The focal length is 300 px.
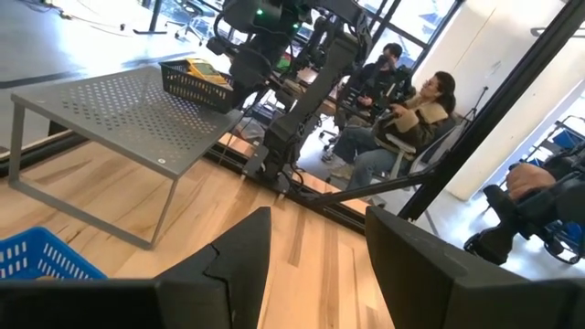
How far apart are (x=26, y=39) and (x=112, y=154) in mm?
3035

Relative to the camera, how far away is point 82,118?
393 mm

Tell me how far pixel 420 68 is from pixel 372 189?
4.074 m

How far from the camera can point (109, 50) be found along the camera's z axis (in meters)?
3.191

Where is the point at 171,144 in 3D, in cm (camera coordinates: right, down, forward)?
(-18.3, -3.3, 44.0)

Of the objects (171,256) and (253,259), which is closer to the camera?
(253,259)

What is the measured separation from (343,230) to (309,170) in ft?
6.871

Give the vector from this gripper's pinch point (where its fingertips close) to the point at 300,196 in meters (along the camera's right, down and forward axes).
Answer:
(0.005, 0.057, 0.655)

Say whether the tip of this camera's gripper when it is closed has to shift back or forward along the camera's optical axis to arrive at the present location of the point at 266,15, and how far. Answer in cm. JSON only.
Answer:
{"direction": "forward", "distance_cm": 32.2}

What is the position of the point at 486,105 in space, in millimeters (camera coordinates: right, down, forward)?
(405, -130, 618)

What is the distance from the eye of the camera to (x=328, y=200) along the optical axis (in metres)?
0.767

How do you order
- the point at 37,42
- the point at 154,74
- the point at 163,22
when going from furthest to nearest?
the point at 163,22
the point at 37,42
the point at 154,74

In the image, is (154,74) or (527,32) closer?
(154,74)

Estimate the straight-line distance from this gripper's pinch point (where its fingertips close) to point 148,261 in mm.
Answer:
419

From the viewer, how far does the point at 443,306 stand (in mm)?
61

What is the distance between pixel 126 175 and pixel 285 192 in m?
0.348

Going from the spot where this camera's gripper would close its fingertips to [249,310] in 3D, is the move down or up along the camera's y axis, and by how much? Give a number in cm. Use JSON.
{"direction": "down", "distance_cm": 1.7}

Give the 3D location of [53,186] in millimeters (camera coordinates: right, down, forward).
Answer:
(-386, 32, 469)

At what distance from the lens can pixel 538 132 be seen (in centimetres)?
374.1

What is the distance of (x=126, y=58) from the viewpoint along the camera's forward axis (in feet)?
10.586

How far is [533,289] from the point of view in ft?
0.134

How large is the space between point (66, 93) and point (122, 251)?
24.3 centimetres

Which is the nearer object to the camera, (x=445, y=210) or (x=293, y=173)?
(x=293, y=173)

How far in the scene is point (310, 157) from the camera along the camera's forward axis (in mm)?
3089

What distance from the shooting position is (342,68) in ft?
2.079

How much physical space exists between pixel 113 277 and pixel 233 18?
1.313 ft

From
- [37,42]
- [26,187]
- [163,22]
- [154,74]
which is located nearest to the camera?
[26,187]
